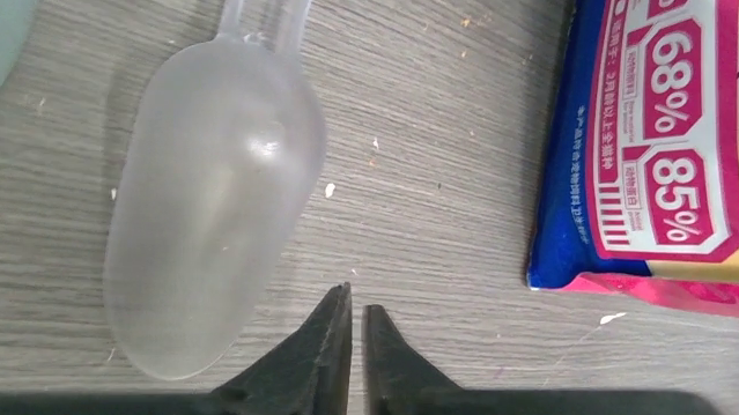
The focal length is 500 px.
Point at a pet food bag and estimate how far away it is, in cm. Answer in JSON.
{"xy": [694, 205], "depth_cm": 19.4}
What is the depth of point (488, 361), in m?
0.278
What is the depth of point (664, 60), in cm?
19.1
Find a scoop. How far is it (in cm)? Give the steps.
Location: (227, 141)
Edge pixels: (129, 150), (308, 197)
Size in the image = √((308 - 129)² + (197 - 150)²) = 185 px
Actual size ≈ 6.7 cm
Depth = focal length × actual size / size in the image = 500 × 6.7 / 185 = 18.1 cm
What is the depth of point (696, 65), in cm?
18.1
